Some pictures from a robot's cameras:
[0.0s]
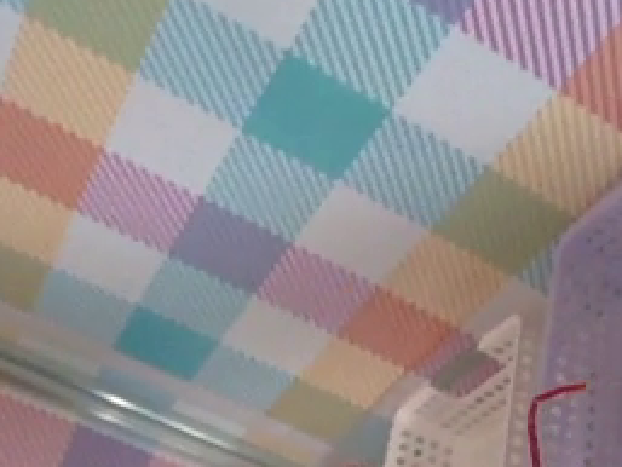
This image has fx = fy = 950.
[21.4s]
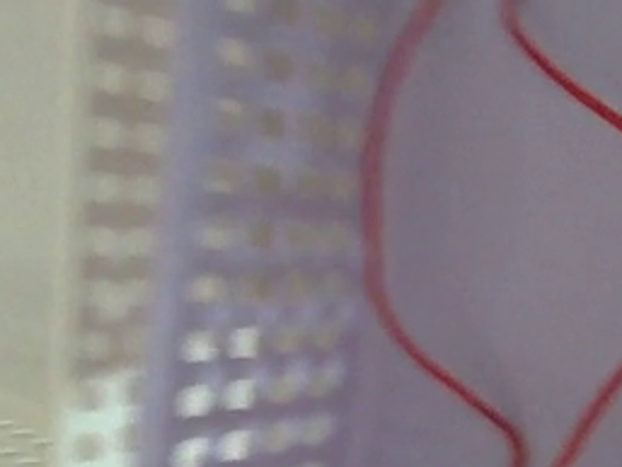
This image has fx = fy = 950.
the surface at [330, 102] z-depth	26.6 cm
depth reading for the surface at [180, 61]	23.3 cm
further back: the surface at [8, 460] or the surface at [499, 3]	the surface at [8, 460]
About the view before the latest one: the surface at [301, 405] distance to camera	101.4 cm
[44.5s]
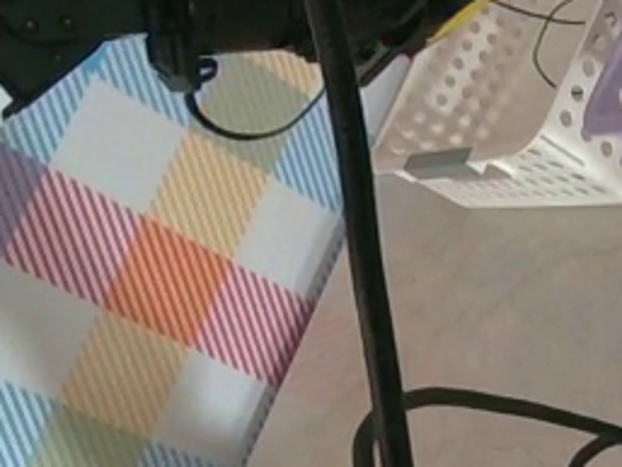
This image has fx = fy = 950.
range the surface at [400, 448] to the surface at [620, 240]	45.6 cm
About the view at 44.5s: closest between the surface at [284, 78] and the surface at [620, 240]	the surface at [620, 240]
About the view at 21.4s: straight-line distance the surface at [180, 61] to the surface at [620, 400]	13.8 cm
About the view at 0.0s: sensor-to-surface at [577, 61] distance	65.8 cm
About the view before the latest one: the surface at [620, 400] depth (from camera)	23.8 cm
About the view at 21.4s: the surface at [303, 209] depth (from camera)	26.4 cm
